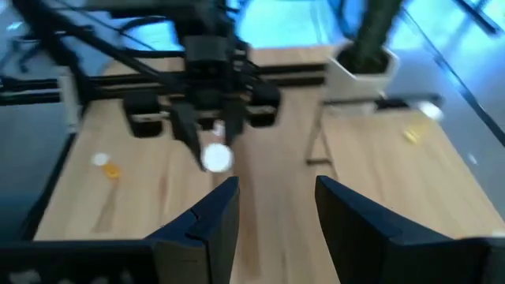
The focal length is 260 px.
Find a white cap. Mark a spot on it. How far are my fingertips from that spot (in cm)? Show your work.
Where the fingertips would meet: pixel (282, 185), depth ~ 10.9 cm
White cap: pixel (218, 154), depth ~ 23.4 cm
Forward = object depth - fingertip depth = 23.4 - 10.9 = 12.5 cm
Right of the fingertips ~ -4.7 cm
Down from the fingertips ~ -0.8 cm
Total distance = sqrt(forward**2 + right**2 + down**2) = sqrt(12.5**2 + (-4.7)**2 + (-0.8)**2) = 13.4 cm
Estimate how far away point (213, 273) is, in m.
0.06
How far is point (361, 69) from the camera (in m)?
0.53
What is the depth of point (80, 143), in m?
0.58
